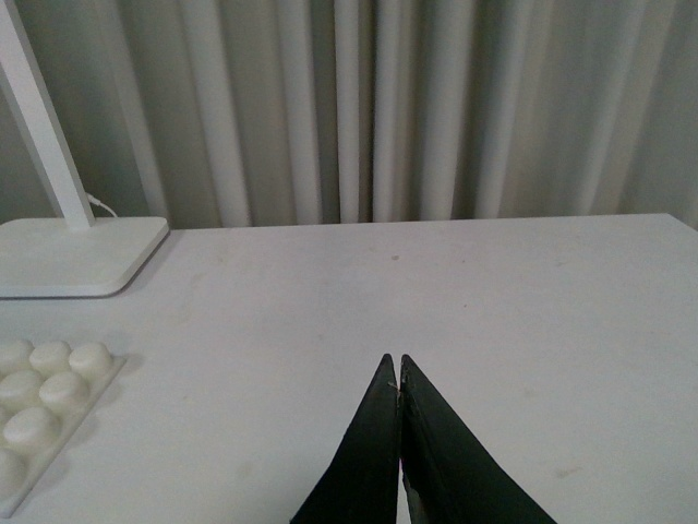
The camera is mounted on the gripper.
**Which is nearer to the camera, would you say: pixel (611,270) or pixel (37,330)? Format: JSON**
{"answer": "pixel (37,330)"}

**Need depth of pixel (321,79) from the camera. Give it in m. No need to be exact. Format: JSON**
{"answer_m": 0.55}

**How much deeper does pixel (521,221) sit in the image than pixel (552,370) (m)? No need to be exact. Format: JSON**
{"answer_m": 0.26}

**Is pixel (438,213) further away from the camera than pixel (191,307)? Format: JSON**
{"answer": true}

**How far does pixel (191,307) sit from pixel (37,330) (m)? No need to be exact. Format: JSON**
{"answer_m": 0.14}

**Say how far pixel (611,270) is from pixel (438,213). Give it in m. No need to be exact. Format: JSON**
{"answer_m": 0.23}

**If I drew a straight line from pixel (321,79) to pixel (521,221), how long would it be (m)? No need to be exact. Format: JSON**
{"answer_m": 0.33}

